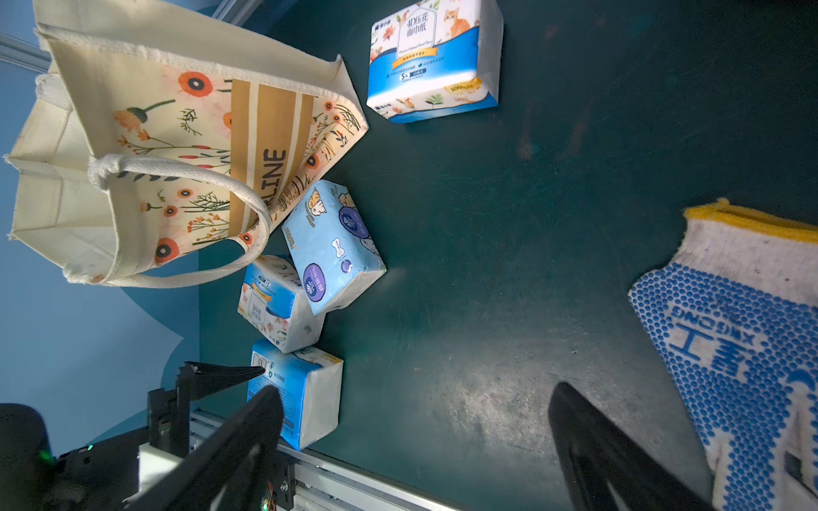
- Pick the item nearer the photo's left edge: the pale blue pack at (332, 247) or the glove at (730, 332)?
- The pale blue pack
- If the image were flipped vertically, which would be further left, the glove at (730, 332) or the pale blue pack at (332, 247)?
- The pale blue pack
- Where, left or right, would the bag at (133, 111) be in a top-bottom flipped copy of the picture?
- Left
